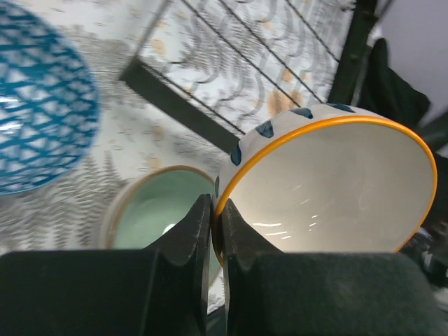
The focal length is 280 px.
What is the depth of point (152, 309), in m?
0.041
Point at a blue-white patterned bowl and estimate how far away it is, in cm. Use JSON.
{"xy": [49, 92], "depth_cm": 20.6}
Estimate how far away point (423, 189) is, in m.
0.136
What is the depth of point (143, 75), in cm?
22.5
